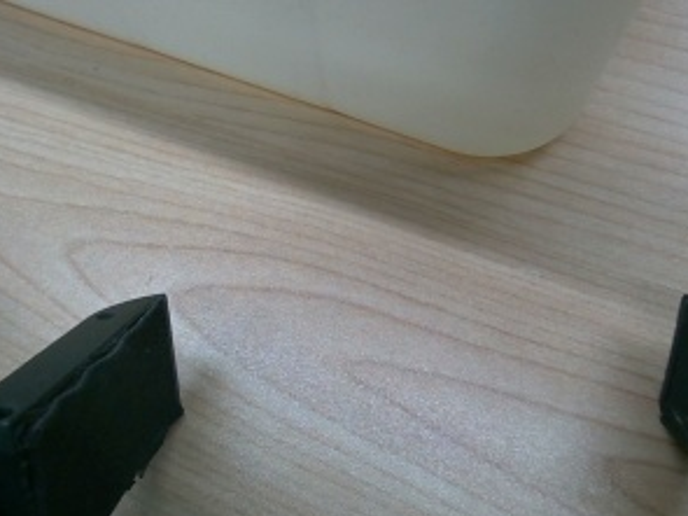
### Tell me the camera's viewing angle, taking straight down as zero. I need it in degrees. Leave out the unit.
29

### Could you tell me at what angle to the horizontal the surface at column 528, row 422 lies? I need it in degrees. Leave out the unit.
0

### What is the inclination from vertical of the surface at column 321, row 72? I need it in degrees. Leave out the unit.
3

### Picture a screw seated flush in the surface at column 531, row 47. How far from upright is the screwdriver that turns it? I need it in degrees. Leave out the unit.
85

